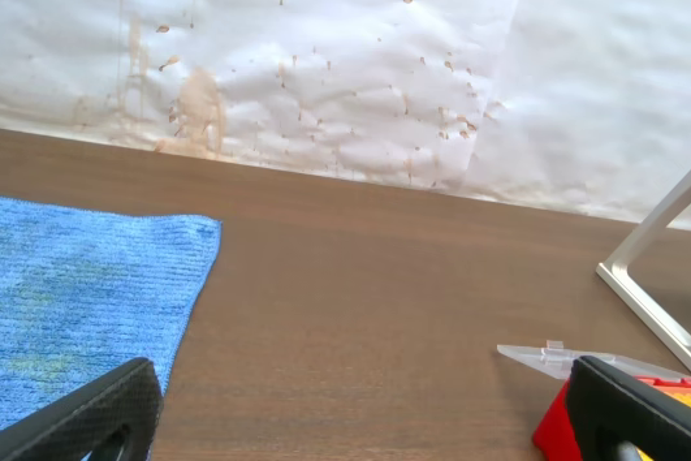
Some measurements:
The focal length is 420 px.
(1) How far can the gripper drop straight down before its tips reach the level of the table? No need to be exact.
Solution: 0.17 m
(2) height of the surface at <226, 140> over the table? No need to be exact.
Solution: 0.03 m
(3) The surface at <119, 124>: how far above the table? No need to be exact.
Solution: 0.03 m
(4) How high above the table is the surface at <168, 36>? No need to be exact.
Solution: 0.15 m
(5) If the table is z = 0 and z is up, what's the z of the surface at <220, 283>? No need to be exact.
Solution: 0.00 m
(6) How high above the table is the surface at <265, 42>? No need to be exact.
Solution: 0.16 m
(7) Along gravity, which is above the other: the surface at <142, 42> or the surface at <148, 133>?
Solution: The surface at <142, 42>
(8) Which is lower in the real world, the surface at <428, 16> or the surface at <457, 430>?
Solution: The surface at <457, 430>
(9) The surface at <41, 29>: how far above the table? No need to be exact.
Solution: 0.13 m
